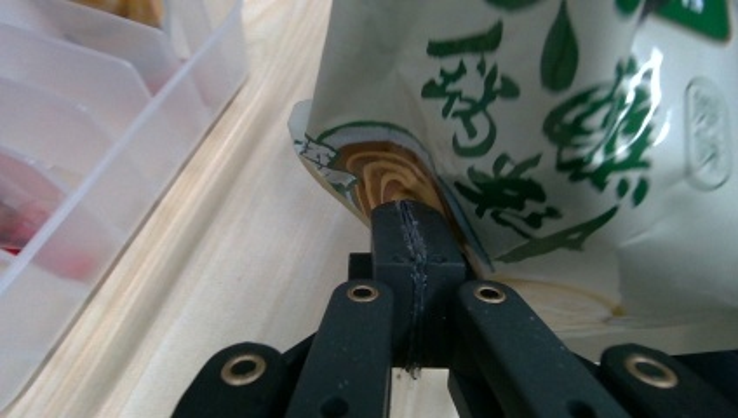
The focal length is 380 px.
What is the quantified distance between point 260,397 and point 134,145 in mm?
137

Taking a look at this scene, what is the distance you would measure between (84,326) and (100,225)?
46 mm

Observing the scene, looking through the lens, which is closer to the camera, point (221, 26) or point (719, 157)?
point (719, 157)

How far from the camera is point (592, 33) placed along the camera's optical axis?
0.061 metres

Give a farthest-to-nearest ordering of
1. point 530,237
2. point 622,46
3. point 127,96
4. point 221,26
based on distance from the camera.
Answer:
point 221,26 → point 127,96 → point 530,237 → point 622,46

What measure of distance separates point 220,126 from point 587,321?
20.1 centimetres

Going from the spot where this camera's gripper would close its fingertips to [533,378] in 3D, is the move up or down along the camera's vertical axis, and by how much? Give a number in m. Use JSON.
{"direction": "down", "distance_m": 0.016}

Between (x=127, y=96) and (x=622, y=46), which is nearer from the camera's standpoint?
(x=622, y=46)

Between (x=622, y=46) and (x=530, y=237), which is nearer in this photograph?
(x=622, y=46)

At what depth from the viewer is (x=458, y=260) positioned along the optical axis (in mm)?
79

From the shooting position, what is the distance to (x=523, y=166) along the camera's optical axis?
0.246 feet

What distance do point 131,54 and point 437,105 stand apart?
163 mm

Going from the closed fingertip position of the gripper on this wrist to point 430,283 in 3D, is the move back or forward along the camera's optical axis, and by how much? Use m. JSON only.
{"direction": "back", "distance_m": 0.035}

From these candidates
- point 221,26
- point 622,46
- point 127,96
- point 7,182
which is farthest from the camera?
point 221,26

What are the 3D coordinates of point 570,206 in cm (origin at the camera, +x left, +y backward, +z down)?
(-4.8, -9.0, -0.1)

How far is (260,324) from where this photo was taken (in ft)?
0.532

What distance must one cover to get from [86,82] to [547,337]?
19.2 centimetres

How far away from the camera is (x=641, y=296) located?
0.077m

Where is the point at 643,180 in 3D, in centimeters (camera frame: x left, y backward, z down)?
(-5.3, -7.2, -0.6)

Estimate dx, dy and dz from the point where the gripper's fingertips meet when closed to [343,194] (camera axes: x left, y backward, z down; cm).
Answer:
(1.8, -1.6, -1.3)

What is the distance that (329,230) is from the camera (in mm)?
186

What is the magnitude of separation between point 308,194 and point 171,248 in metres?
0.070

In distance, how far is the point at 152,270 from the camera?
171 millimetres

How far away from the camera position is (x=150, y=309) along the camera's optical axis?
0.535 ft

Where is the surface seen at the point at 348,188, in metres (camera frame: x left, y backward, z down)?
(0.007, -0.124, -0.007)

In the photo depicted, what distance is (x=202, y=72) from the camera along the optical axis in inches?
7.05

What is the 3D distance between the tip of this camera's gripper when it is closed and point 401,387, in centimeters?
7.6
